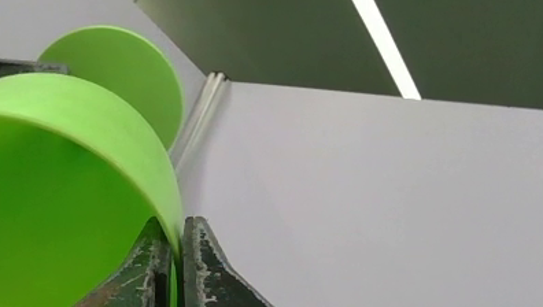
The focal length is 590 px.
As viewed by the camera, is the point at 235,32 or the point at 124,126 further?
the point at 235,32

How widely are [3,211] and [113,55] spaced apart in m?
0.122

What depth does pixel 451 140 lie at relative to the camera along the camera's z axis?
86.4cm

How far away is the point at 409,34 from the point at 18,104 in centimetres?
143.6

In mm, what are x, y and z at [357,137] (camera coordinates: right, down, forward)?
(129, -25, 942)

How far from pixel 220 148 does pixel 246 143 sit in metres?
0.054

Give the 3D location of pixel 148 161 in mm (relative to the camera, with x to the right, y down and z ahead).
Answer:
(-30, 2, 140)

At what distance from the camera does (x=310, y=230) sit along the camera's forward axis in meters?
0.899

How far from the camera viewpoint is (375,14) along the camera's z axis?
1.556m

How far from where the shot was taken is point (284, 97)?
41.69 inches

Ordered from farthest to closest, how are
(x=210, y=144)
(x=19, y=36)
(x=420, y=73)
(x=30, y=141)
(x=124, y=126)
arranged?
(x=420, y=73), (x=210, y=144), (x=19, y=36), (x=30, y=141), (x=124, y=126)

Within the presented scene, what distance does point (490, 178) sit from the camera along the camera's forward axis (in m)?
0.810

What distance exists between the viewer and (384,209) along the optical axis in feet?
2.818

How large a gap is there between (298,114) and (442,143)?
0.832ft

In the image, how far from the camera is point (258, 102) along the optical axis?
1084 mm

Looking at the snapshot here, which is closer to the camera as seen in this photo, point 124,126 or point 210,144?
point 124,126

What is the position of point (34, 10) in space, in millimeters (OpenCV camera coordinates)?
(-334, -203, 800)

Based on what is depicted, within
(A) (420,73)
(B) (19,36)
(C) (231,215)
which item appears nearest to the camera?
(B) (19,36)

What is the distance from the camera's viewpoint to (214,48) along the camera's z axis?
1.762m

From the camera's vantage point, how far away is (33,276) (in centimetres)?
16.7

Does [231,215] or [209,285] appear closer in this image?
[209,285]

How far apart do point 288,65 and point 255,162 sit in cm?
63.8

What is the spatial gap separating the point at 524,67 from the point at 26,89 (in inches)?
52.17
